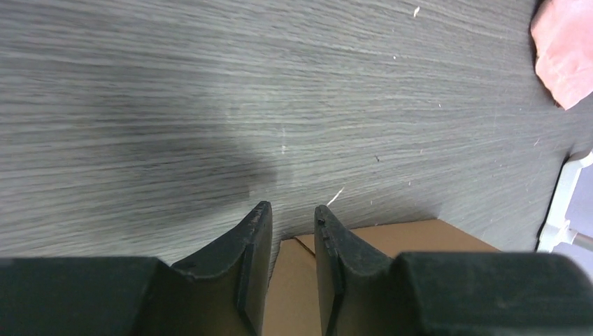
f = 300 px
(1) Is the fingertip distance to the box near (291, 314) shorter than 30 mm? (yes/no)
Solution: no
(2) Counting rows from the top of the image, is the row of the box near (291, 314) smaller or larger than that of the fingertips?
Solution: larger
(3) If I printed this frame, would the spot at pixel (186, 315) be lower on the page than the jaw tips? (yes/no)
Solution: yes
